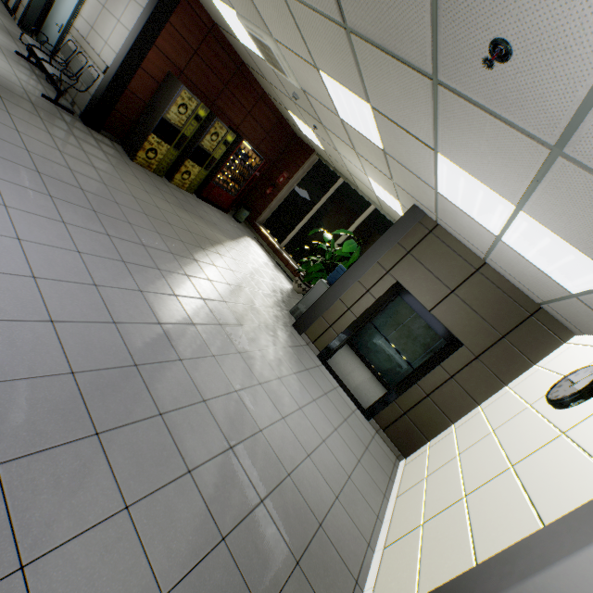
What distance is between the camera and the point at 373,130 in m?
4.03

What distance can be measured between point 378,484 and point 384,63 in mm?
4806

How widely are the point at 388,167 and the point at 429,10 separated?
3215 millimetres

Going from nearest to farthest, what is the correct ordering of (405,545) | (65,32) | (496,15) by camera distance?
(496,15), (405,545), (65,32)

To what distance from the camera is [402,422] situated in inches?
201

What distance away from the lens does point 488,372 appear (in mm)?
4656

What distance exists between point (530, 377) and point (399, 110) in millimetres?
3883

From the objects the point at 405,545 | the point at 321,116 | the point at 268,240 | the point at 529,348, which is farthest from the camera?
the point at 268,240

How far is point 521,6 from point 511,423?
3636 millimetres

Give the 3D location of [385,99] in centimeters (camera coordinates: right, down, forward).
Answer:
(93, -204, 307)

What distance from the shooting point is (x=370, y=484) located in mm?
3881

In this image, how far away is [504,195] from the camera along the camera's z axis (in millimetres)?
2758

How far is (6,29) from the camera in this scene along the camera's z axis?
7.04 metres

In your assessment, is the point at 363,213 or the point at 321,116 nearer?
the point at 321,116

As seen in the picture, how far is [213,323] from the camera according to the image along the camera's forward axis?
4012 mm

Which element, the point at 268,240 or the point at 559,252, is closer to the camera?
the point at 559,252

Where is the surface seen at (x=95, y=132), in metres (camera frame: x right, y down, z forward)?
(-4.24, -3.47, 6.26)

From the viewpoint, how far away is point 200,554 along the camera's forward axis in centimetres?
188

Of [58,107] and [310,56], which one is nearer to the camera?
[310,56]

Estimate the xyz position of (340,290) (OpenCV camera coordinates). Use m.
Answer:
(0.86, -0.12, 5.79)

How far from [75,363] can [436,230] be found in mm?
5330

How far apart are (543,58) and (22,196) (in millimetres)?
4450

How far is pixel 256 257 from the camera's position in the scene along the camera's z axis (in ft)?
26.7
